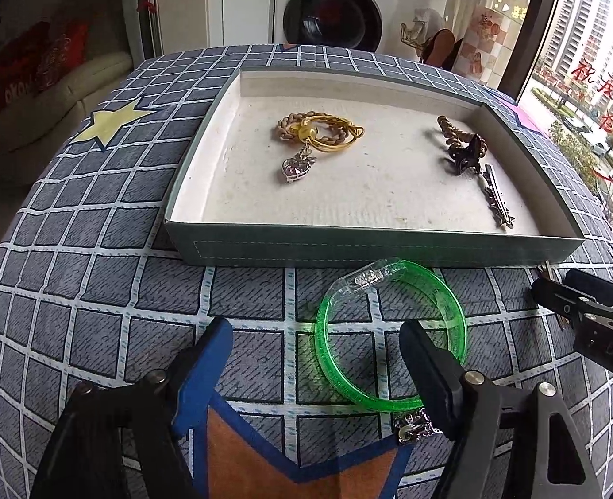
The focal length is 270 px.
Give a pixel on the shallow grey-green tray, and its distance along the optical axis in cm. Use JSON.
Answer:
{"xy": [356, 244], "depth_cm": 12.5}

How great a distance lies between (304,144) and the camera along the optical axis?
0.664 feet

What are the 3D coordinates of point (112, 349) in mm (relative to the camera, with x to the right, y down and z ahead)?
(-101, 51, 108)

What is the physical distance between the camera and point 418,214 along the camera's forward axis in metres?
0.17

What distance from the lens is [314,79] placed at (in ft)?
0.79

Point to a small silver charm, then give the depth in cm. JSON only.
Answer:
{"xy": [414, 423], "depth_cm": 9.7}

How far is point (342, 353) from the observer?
120 mm

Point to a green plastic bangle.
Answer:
(325, 358)

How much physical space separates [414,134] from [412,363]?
21.3cm

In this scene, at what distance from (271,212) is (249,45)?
1.332ft

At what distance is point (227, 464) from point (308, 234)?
0.11 m

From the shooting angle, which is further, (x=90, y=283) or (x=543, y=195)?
(x=543, y=195)

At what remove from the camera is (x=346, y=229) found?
0.379ft

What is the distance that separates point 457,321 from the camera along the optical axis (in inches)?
4.71

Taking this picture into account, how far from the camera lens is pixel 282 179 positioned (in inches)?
7.02

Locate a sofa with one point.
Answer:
(47, 93)

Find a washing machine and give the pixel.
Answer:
[332, 13]

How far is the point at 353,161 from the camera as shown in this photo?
19.2cm

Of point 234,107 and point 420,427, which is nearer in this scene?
point 420,427

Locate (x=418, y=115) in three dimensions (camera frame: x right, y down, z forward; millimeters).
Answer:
(122, -148, 256)

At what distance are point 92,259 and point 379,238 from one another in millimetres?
172

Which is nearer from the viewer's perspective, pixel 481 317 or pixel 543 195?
pixel 481 317

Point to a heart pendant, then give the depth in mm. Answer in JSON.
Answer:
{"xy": [297, 165], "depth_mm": 180}
